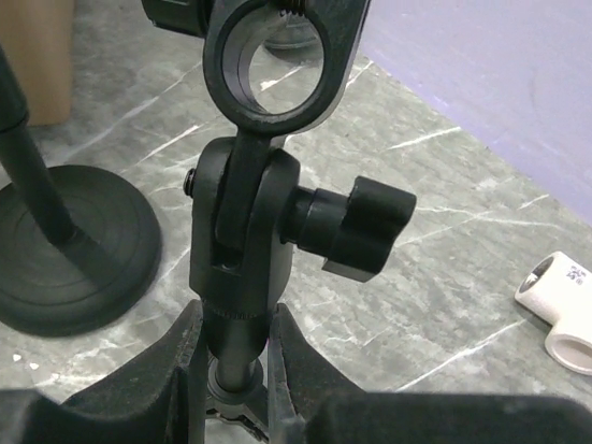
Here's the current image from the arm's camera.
<question>Keeping the round-base stand near column 62, row 258 where it is, which way must the white pipe elbow near column 574, row 317 be moved to reach it, right or left?</question>
<answer>left</answer>
<question>The white pipe elbow near column 574, row 317 is the destination. Which way should the small black tripod stand near column 246, row 231 be pushed: left or right?</question>
<answer>right</answer>
<question>With respect to the picture, does the white pipe elbow near column 574, row 317 head down or up to reach the small black tripod stand near column 246, row 231?</question>
<answer>up</answer>
<question>The white pipe elbow near column 574, row 317 is staying where it is; to get the small black tripod stand near column 246, row 231 there, must it go farther from the camera or closer to it?</question>
<answer>farther</answer>
<question>Does the small black tripod stand near column 246, row 231 lie farther from the camera than the round-base stand near column 62, row 258, or closer to it?</question>
<answer>closer</answer>
